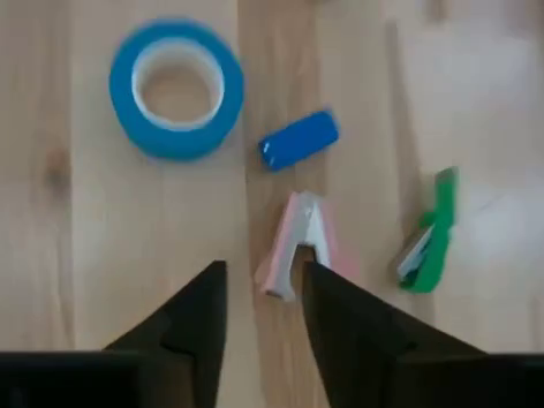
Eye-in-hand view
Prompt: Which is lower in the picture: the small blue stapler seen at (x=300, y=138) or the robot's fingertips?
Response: In the picture, the robot's fingertips appear lower than the small blue stapler seen at (x=300, y=138).

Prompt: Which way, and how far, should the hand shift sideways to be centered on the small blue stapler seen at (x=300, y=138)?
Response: I need to move sideways to line up with the small blue stapler seen at (x=300, y=138), and the move is 0.9in to the right.

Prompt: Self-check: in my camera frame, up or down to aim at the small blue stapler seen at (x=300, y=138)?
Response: For the fingers to point right at the small blue stapler seen at (x=300, y=138), the wrist-cam view says move up.

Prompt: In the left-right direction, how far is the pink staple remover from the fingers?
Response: The arm's lateral step to align the jaws with the pink staple remover is 0.8in to the right.

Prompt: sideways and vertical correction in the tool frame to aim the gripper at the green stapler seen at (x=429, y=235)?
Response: The sideways and vertical offset from the gripper's axis to the green stapler seen at (x=429, y=235) is 3.8in to the right and 1.0in down.

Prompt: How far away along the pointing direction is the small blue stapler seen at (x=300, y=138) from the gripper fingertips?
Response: Ignoring sideways offset, the small blue stapler seen at (x=300, y=138) is ahead of the fingertips along the gripper's axis by 3.5in.

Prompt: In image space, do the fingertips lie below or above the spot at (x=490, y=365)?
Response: The fingertips appear above the spot at (x=490, y=365) in the 2D image.

